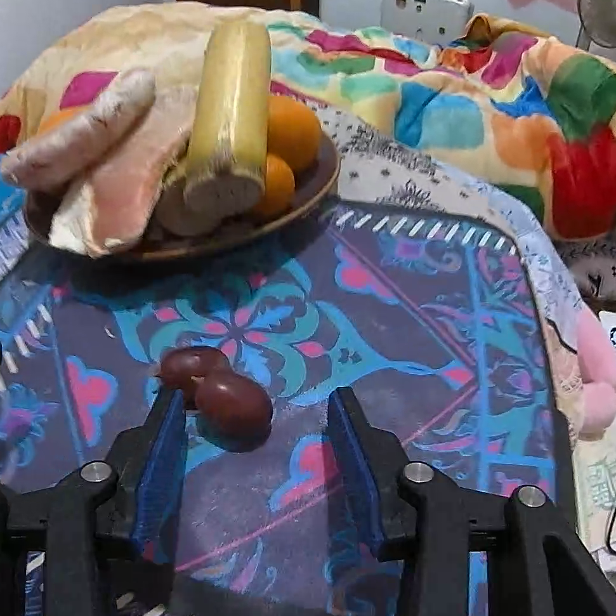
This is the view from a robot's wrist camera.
What's the camera's distance to the brown plate, in cm? Number only.
Answer: 20.1
What's the minimum gripper opening that fits around the small dark red fruit at [234, 402], in cm? Number only.
Answer: 2.6
Q: distance between the brown plate at [319, 179] and the colourful quilt at [502, 124], in cm? Number only.
Answer: 37.2
